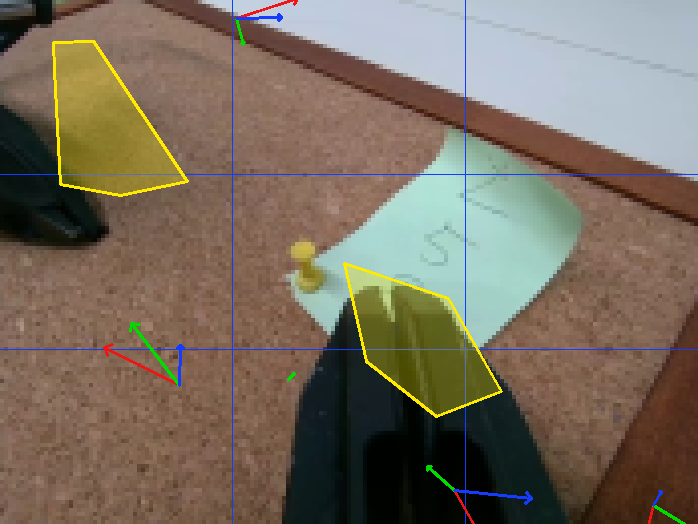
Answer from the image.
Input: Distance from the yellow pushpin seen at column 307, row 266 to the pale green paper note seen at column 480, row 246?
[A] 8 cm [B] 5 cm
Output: B
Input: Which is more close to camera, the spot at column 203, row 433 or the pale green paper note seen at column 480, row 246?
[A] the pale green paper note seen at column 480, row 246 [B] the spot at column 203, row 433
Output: B
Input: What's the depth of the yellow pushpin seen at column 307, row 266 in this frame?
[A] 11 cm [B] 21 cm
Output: A
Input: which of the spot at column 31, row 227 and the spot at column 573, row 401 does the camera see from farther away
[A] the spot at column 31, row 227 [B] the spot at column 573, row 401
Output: A
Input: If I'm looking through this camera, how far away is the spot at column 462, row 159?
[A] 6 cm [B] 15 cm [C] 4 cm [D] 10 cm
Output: B
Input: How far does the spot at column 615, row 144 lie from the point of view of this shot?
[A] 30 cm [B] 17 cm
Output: B
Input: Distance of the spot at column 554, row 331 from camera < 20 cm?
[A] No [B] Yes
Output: B
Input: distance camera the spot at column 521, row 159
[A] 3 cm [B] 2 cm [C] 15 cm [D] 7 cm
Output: C
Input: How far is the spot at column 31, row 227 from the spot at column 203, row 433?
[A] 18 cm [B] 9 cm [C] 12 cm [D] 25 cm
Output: B
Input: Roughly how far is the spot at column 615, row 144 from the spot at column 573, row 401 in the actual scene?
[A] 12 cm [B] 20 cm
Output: A
